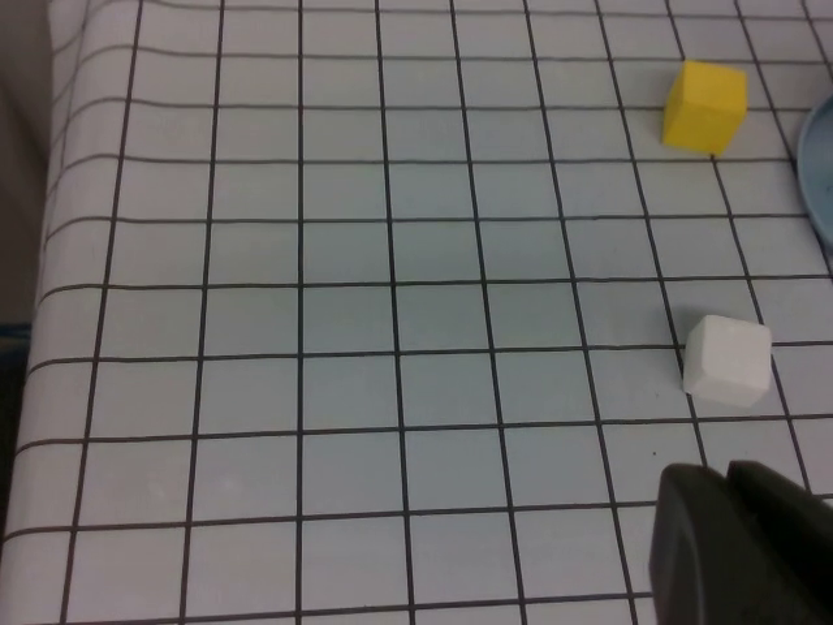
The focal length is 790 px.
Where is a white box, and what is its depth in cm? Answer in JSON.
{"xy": [726, 370], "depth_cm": 39.4}
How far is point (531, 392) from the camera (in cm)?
40.9
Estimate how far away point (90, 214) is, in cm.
43.5
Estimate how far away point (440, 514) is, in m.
0.375
